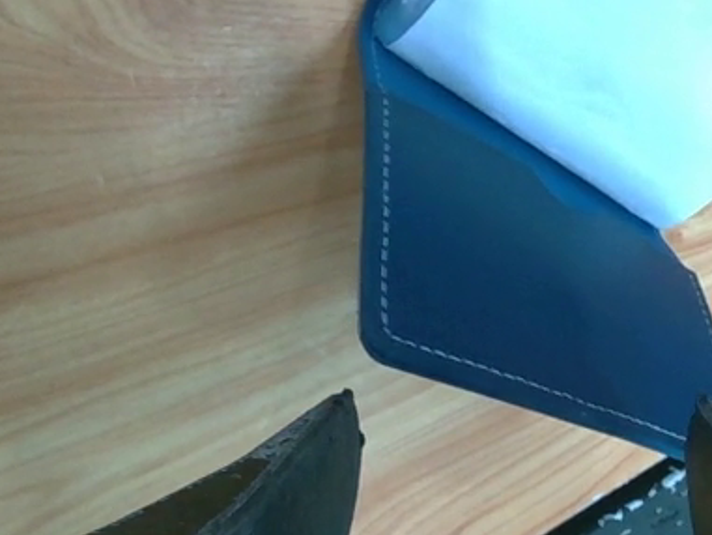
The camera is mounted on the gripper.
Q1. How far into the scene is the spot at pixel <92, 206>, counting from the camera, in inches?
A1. Depth: 6.5 inches.

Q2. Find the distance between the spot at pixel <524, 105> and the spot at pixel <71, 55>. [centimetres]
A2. Looks like 8.8 centimetres.

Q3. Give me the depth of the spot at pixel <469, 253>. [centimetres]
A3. About 15.1 centimetres.

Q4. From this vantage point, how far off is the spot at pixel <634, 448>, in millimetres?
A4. Estimated at 242 millimetres.

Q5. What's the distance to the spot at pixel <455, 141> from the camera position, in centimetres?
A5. Somewhere near 17.0 centimetres.

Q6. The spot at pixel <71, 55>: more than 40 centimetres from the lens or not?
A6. no

